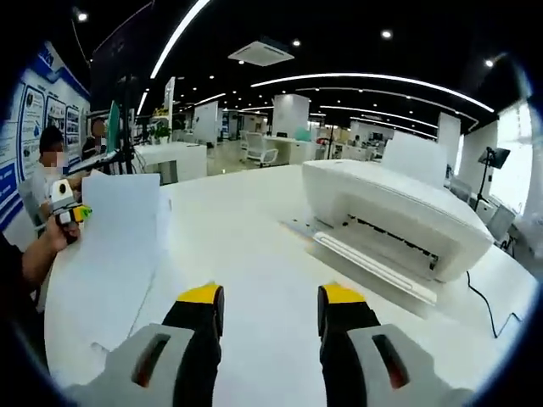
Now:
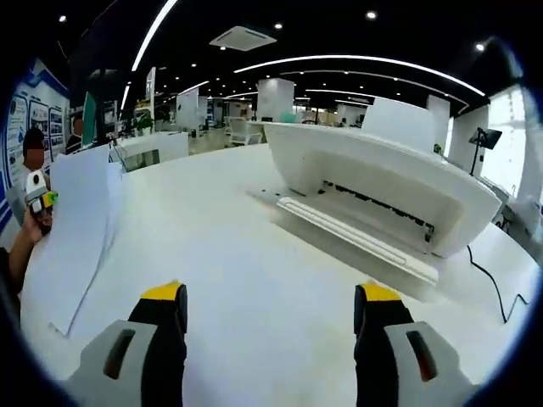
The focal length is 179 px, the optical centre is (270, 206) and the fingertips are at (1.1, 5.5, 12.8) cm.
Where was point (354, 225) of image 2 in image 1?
[373, 256]
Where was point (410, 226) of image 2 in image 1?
[418, 256]
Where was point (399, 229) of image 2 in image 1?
[408, 259]
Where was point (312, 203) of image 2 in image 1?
[340, 237]
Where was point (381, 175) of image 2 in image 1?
[395, 215]
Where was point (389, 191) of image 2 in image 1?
[402, 226]
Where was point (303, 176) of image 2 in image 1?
[332, 212]
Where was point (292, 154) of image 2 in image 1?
[324, 194]
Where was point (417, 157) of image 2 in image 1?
[424, 206]
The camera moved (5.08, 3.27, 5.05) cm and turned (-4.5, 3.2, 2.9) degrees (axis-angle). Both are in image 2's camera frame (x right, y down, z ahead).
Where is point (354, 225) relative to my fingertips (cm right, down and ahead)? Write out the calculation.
Same point in image 1: (373, 256)
Lens distortion: too large to triangulate
Depth by eye ≈ 25.7 cm
Right of the camera ≈ 13.0 cm
Down from the camera ≈ 2.9 cm
From the fingertips = (right, down, depth) - fingertips = (13.0, 2.9, 25.7) - (1.1, 5.5, 12.8) = (11.9, -2.6, 12.9) cm
Between the fingers? no
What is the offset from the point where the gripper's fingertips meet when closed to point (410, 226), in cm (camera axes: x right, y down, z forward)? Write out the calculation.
Same point in image 1: (418, 256)
Lens distortion: too large to triangulate
Depth by eye ≈ 24.8 cm
Right of the camera ≈ 25.0 cm
Down from the camera ≈ 3.7 cm
From the fingertips = (right, down, depth) - fingertips = (25.0, 3.7, 24.8) - (1.1, 5.5, 12.8) = (23.9, -1.8, 12.0) cm
Between the fingers? no
